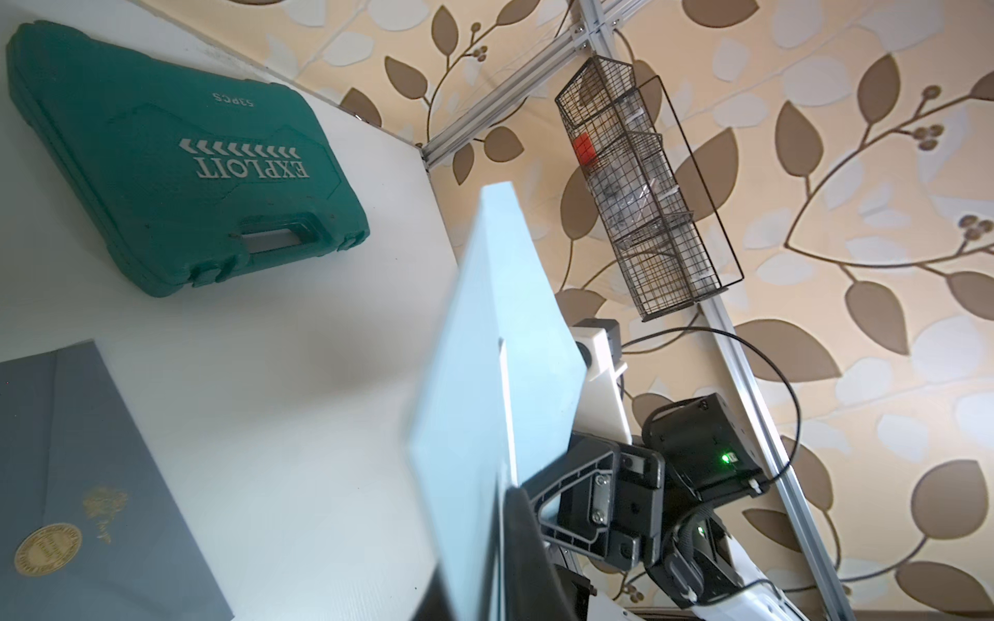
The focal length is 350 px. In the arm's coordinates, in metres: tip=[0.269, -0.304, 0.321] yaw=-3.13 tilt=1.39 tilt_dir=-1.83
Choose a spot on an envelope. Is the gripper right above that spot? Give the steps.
Envelope: pixel (101, 557)
Where the gripper would land: (496, 505)
Error right in the image ≈ -0.009 m
Error up in the image ≈ 0.019 m (measured in the arm's xy plane; from this camera angle, the point appears below the landing spot)
Image right, in the arm's axes = (cos(yaw), sin(yaw)) = (cos(-3.13), sin(-3.13)) = (-1.000, -0.012)
Image up, in the arm's axes = (-sin(yaw), cos(yaw)) = (0.012, -1.000)
Move = error right × image right + error up × image up = -0.009 × (-1.000, -0.012) + 0.019 × (0.012, -1.000) = (0.009, -0.019) m
Goal = tip + move = (0.269, -0.304) + (0.009, -0.019) = (0.278, -0.323) m
Length of the move = √(0.009² + (-0.019)²) = 0.021 m
Lined up (within 0.02 m)? 0.021 ≥ 0.02, so no
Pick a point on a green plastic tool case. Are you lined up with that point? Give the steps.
Green plastic tool case: pixel (194, 158)
Where the gripper would land: (496, 505)
Error right in the image ≈ -0.126 m
Error up in the image ≈ 0.272 m
Image right, in the arm's axes = (cos(yaw), sin(yaw)) = (cos(-3.13), sin(-3.13)) = (-1.000, -0.012)
Image up, in the arm's axes = (-sin(yaw), cos(yaw)) = (0.012, -1.000)
Move = error right × image right + error up × image up = -0.126 × (-1.000, -0.012) + 0.272 × (0.012, -1.000) = (0.129, -0.270) m
Goal = tip + move = (0.269, -0.304) + (0.129, -0.270) = (0.398, -0.574) m
Length of the move = √(0.129² + (-0.270)²) = 0.299 m
Lined up (within 0.02 m)? 0.299 ≥ 0.02, so no
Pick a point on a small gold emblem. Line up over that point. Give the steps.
Small gold emblem: pixel (105, 501)
Where the gripper would land: (496, 505)
Error right in the image ≈ -0.024 m
Error up in the image ≈ 0.047 m
Image right, in the arm's axes = (cos(yaw), sin(yaw)) = (cos(-3.13), sin(-3.13)) = (-1.000, -0.012)
Image up, in the arm's axes = (-sin(yaw), cos(yaw)) = (0.012, -1.000)
Move = error right × image right + error up × image up = -0.024 × (-1.000, -0.012) + 0.047 × (0.012, -1.000) = (0.025, -0.047) m
Goal = tip + move = (0.269, -0.304) + (0.025, -0.047) = (0.294, -0.351) m
Length of the move = √(0.025² + (-0.047)²) = 0.053 m
Lined up before the move (within 0.02 m)? 0.053 ≥ 0.02, so no
